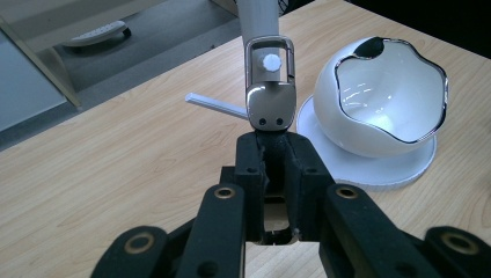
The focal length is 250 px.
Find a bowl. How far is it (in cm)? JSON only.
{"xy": [381, 93], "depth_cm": 31.4}
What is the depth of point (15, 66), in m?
1.126
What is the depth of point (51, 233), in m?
0.296
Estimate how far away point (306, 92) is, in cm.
38.8
